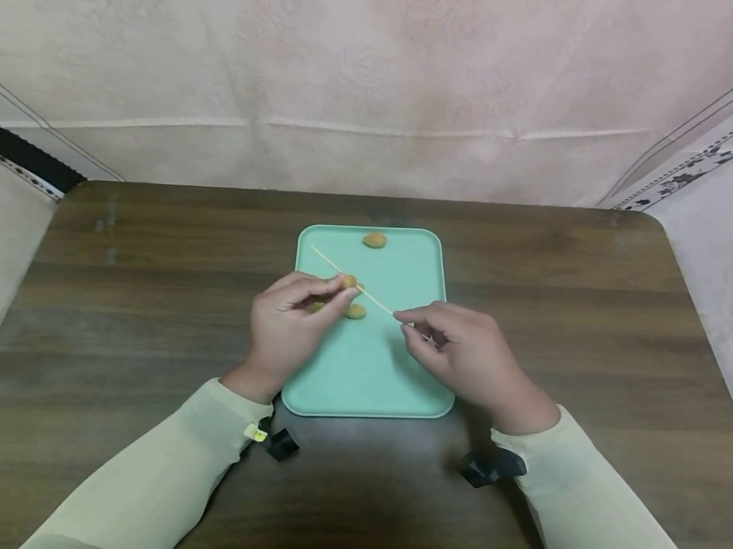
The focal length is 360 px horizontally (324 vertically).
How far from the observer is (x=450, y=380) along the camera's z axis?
1.186ft

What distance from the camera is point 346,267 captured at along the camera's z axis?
55.5 centimetres

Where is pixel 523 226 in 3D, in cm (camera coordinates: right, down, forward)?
(26.6, -9.0, 61.7)

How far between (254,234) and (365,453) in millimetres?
384

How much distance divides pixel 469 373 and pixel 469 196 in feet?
1.238

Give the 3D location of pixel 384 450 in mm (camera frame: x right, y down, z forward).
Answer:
(21, 240, 445)

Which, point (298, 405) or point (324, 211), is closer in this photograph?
point (298, 405)

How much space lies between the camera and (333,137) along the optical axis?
480mm

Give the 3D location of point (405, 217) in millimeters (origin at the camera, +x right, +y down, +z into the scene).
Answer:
(64, -105, 606)

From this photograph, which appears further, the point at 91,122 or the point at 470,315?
the point at 91,122

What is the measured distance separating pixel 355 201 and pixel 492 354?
0.384 meters

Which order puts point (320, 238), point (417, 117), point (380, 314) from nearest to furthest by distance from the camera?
1. point (417, 117)
2. point (380, 314)
3. point (320, 238)

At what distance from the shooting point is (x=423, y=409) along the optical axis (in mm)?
461

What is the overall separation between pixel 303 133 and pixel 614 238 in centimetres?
53.9

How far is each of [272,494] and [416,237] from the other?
0.423 meters

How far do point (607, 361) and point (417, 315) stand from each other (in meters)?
0.321

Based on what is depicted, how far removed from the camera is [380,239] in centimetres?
55.7

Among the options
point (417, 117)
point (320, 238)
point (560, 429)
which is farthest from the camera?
point (320, 238)

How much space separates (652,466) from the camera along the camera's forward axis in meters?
0.459

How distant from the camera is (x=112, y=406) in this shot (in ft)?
1.431

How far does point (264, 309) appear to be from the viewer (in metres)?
0.378

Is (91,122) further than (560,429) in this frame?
Yes

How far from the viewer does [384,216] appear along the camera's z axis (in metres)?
0.607
